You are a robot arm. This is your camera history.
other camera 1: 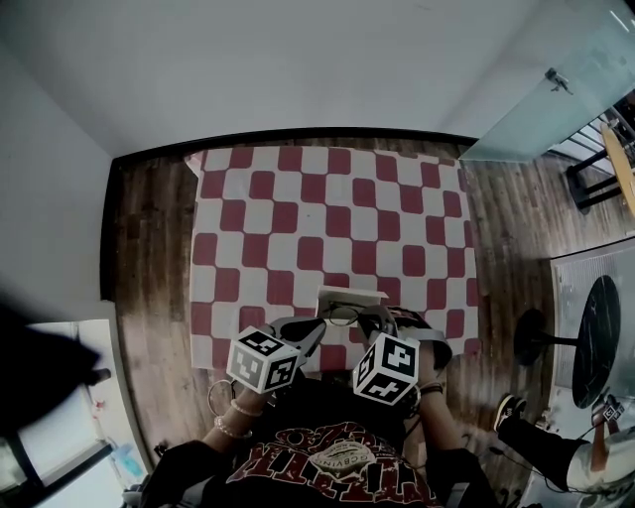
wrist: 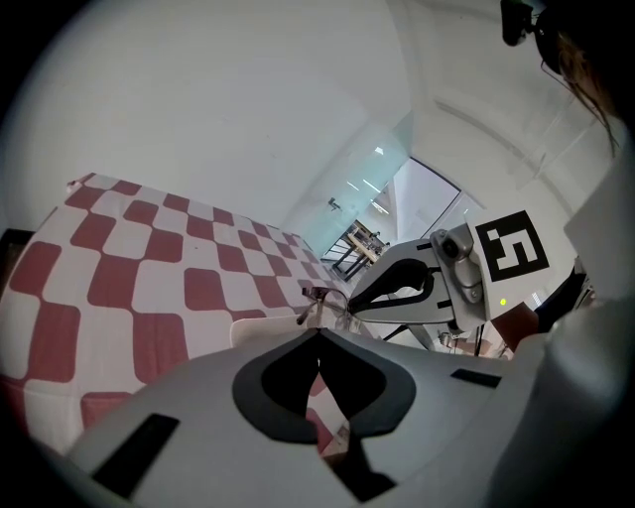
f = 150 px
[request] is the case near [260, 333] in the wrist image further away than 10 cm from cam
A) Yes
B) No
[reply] A
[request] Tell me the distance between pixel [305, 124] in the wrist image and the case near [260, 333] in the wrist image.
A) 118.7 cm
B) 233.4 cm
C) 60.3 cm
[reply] A
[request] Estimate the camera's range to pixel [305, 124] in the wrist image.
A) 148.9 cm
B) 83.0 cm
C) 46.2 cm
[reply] B
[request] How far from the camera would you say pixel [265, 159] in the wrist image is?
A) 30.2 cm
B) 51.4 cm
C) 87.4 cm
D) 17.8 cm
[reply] C
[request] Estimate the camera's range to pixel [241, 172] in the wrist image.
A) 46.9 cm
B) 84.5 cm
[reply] B
